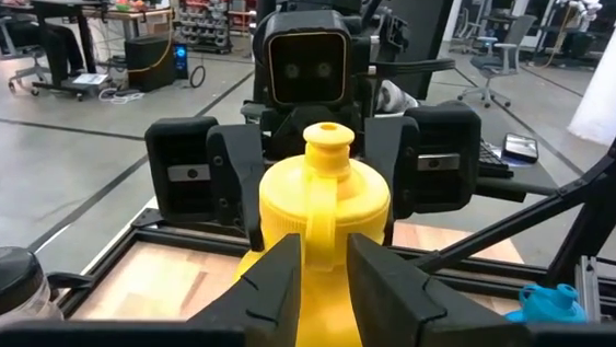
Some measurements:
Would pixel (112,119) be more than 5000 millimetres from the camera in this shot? No
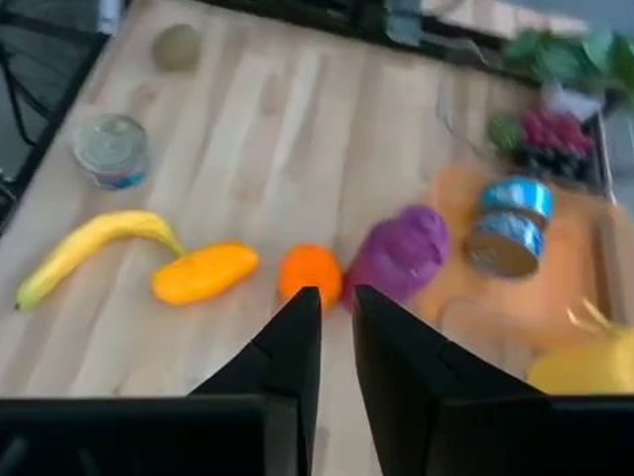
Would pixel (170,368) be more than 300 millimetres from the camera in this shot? Yes
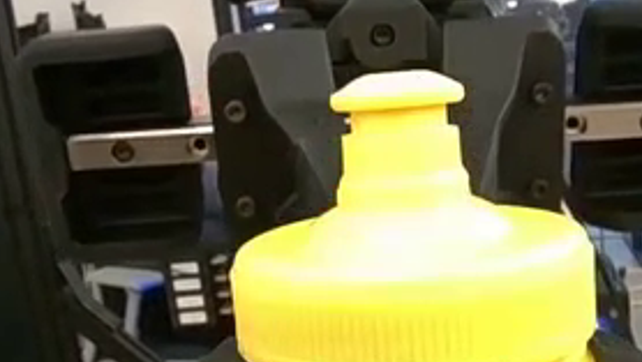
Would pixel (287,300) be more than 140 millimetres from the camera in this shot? No
